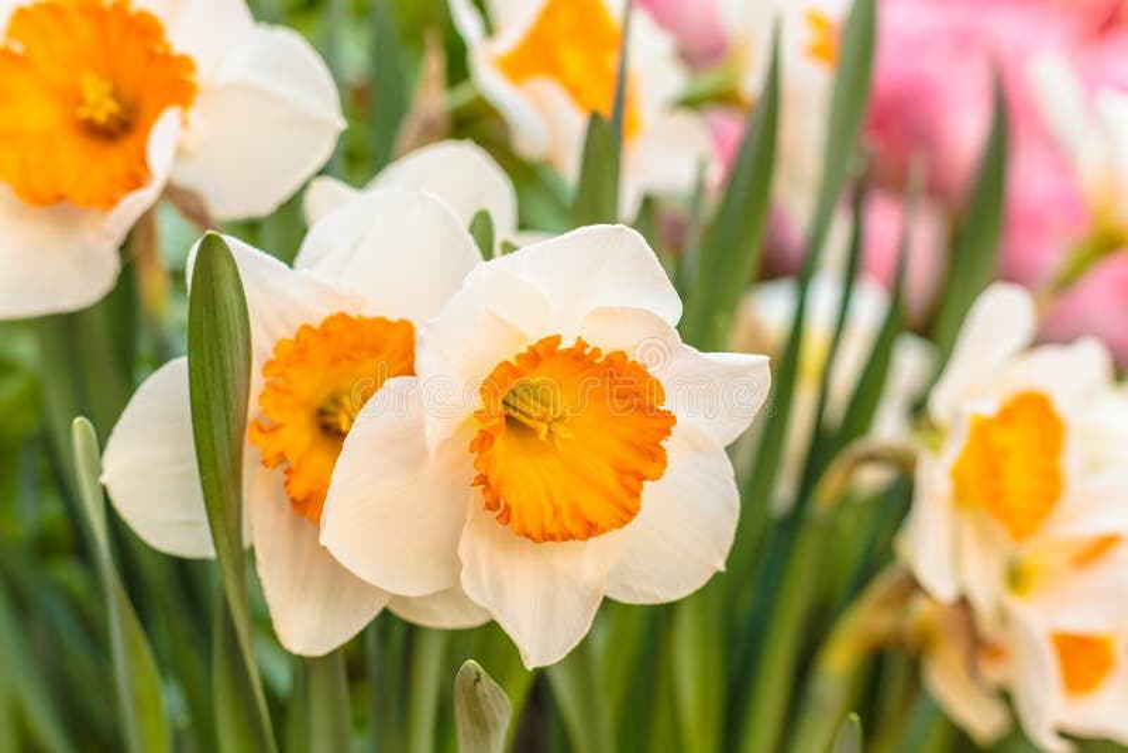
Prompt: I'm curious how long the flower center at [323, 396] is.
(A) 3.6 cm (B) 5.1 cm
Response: A

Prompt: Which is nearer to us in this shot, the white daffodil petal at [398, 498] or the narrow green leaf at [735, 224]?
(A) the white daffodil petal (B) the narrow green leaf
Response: A

